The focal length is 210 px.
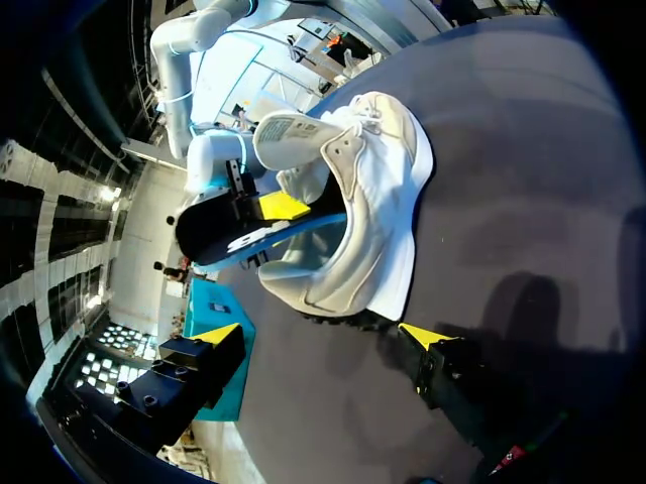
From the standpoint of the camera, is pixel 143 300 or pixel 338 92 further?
pixel 143 300

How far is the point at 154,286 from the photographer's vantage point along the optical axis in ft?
17.390

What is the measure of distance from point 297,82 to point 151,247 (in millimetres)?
6302

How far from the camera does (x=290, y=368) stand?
0.287 meters

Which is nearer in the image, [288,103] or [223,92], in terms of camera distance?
[223,92]

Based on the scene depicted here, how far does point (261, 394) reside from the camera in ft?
1.087

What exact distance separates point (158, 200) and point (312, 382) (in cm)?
746.5

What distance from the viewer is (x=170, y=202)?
18.051ft

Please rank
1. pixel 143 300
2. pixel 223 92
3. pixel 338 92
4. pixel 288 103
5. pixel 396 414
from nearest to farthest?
pixel 396 414, pixel 338 92, pixel 223 92, pixel 288 103, pixel 143 300

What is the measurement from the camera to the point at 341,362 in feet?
0.707

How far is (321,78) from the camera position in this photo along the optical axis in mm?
2779

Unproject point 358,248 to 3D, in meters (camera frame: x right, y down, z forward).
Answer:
(0.027, 0.001, 0.150)

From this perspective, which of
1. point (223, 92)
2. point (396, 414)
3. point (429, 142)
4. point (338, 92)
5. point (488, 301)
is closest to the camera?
point (488, 301)

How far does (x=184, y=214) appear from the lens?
7.70 inches

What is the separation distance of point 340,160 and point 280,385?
33.6 cm

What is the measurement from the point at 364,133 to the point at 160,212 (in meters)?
7.398

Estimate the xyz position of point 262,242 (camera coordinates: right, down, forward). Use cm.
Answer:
(-3.8, -0.3, 13.5)

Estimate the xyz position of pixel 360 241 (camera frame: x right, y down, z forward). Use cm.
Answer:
(2.8, -0.4, 15.0)

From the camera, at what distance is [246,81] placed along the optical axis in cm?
252.5

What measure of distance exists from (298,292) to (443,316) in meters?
0.118

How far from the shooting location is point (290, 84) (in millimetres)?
2650

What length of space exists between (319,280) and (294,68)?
3871 mm

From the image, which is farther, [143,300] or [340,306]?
[143,300]
